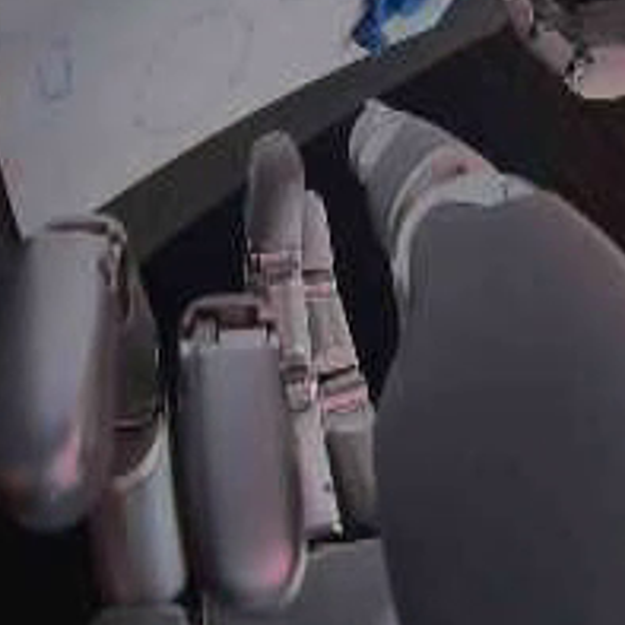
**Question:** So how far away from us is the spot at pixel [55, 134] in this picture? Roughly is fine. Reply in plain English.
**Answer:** The spot at pixel [55, 134] is at a depth of 151 millimeters.

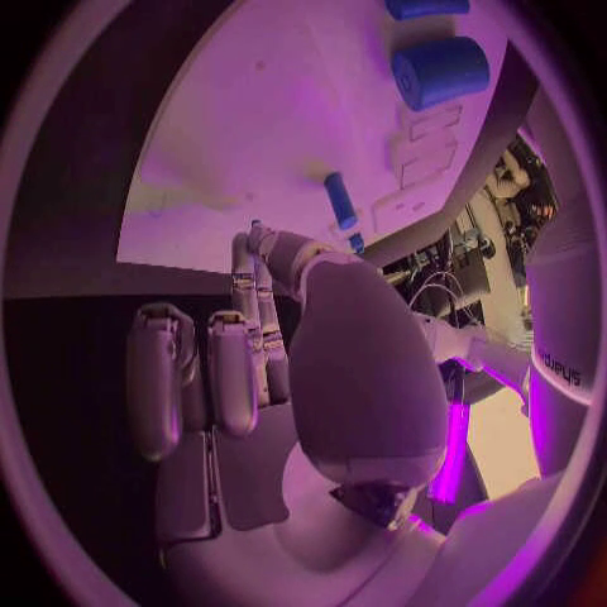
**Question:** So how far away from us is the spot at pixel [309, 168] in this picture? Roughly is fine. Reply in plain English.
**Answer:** The spot at pixel [309, 168] is at a depth of 129 millimeters.

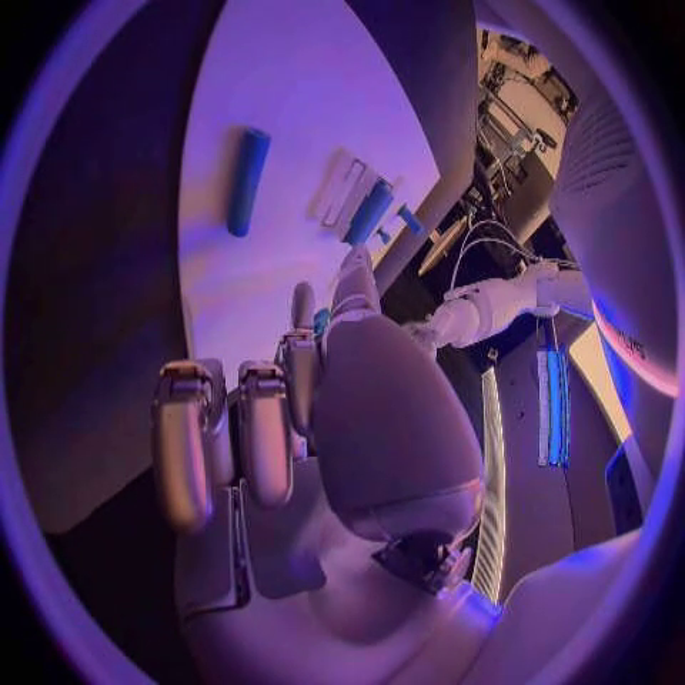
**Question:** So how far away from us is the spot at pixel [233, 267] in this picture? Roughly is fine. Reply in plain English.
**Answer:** The spot at pixel [233, 267] is at a depth of 132 millimeters.

